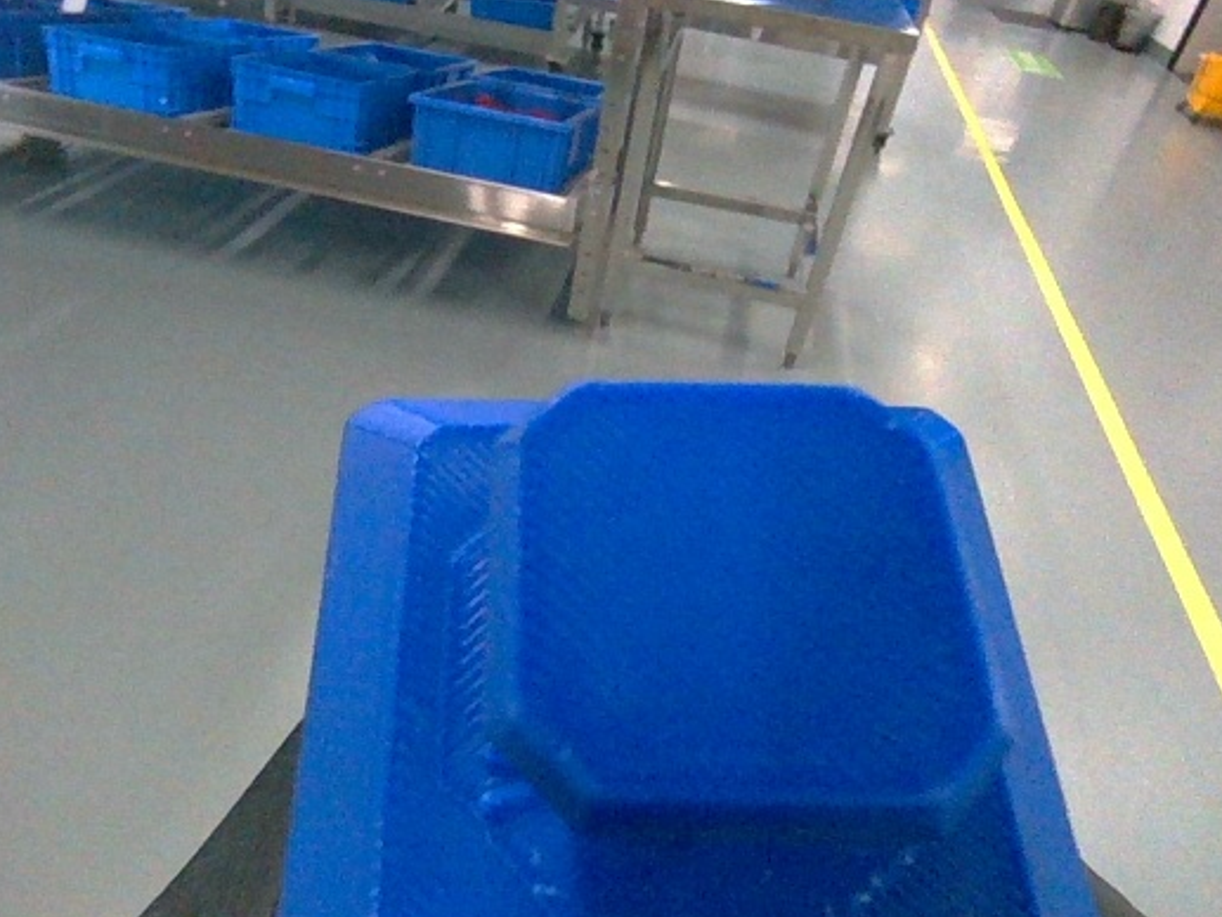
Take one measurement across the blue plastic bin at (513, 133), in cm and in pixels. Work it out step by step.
Actual span ≈ 39.7 cm
Endpoints: (414, 114), (587, 148)
Span in the image = √((587 - 414)² + (148 - 114)²) = 176 px
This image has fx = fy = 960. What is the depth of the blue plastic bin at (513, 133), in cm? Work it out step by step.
Distance = focal length × actual span / span in the image = 960 × 39.7 / 176 = 216.5 cm
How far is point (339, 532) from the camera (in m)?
0.07
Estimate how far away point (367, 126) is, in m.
2.17
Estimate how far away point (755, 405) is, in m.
0.06
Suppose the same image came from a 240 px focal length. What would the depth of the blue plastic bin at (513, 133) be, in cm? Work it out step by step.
Distance = focal length × actual span / span in the image = 240 × 39.7 / 176 = 54.1 cm
